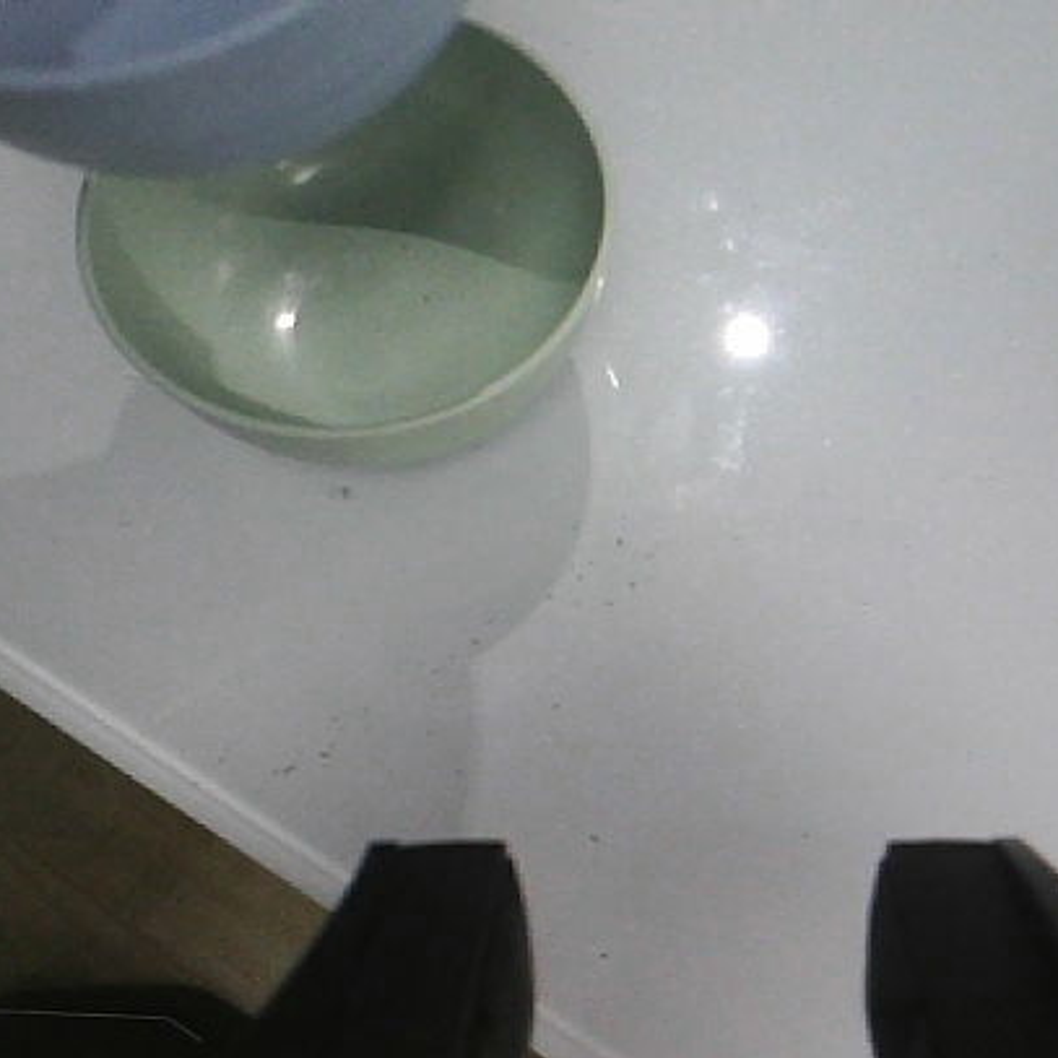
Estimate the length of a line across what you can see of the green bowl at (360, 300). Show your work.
Real size ≈ 12.4 cm
Edges: (138, 368), (601, 180)
Size in pixels = √((601 − 138)² + (368 − 180)²) = 500 px
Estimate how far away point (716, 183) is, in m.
0.404
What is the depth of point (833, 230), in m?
0.400
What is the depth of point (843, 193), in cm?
40.5
